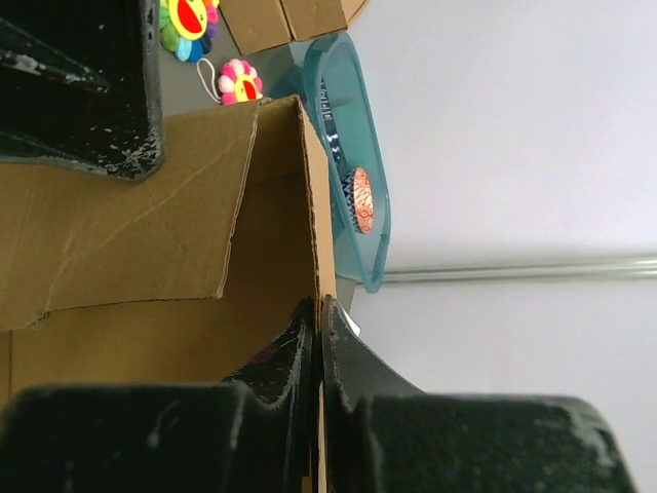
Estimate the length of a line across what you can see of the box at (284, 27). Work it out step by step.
Actual size ≈ 12.8 cm
Endpoints: (228, 27), (347, 27)
Apparent size = 347 - 228 = 119 px
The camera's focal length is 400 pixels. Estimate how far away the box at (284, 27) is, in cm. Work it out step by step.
Distance = focal length · actual size / apparent size = 400 · 12.8 / 119 = 43.0 cm
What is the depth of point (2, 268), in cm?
11.9
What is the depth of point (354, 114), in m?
0.67
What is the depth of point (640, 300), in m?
0.70
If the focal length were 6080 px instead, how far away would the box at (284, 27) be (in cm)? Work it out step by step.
Distance = focal length · actual size / apparent size = 6080 · 12.8 / 119 = 654.0 cm
